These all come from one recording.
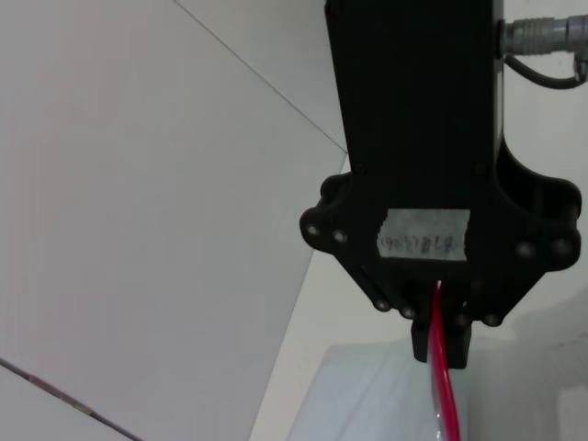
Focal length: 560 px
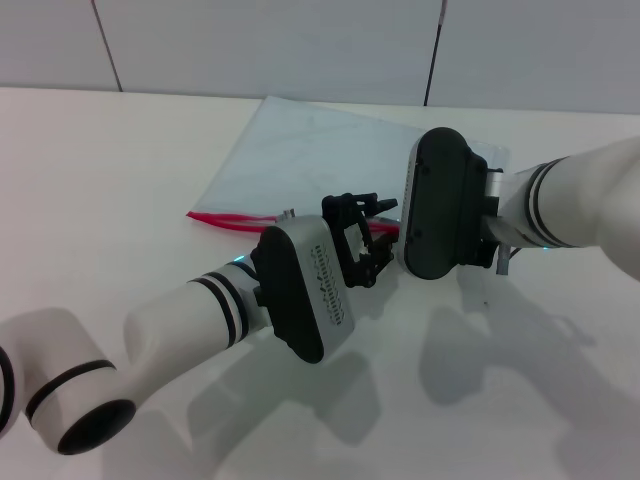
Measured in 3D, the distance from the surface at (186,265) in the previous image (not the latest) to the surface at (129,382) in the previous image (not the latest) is 5.1 in.
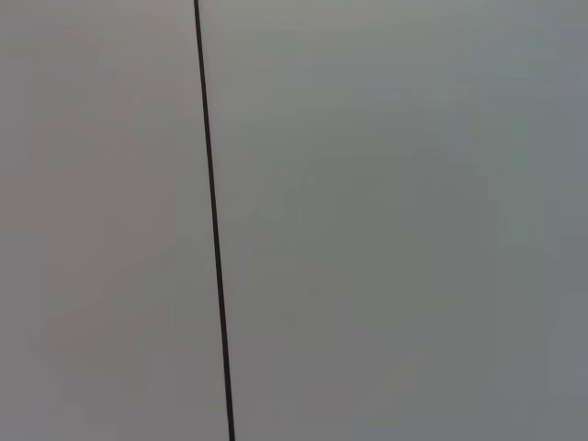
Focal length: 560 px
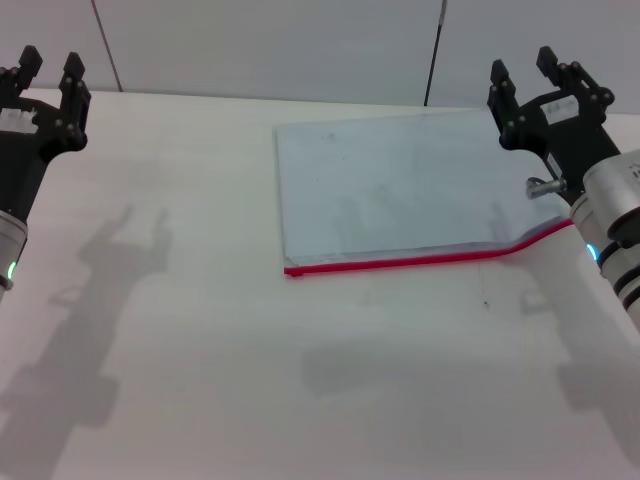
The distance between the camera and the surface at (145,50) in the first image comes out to 24.4 in.
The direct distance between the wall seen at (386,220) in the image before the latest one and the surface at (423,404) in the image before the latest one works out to 5.4 in.
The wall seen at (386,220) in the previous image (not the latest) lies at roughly 17.4 in from the camera.
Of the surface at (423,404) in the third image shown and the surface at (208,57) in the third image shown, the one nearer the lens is the surface at (423,404) in the third image shown.
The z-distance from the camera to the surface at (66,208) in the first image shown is 20.2 in.
